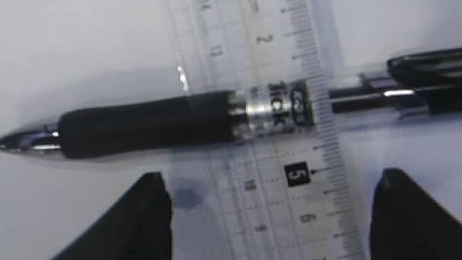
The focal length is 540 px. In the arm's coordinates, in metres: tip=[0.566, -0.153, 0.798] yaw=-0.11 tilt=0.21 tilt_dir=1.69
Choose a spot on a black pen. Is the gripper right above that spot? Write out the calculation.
Black pen: at (281, 106)
Where the gripper would land: (266, 186)
Offset right in the image ≈ 0.004 m
Offset up in the image ≈ 0.019 m
Image right, in the arm's axes = (cos(yaw), sin(yaw)) = (cos(-0.11), sin(-0.11)) = (0.994, -0.110)
Image up, in the arm's axes = (-sin(yaw), cos(yaw)) = (0.110, 0.994)
Move = offset right * image right + offset up * image up = 0.004 * (0.994, -0.110) + 0.019 * (0.110, 0.994) = (0.006, 0.018) m
Target = tip + move = (0.566, -0.153) + (0.006, 0.018) = (0.572, -0.135) m
Distance to move = sqrt(0.006^2 + 0.018^2) = 0.019 m
Lined up (within 0.02 m)? 0.019 < 0.02, so yes
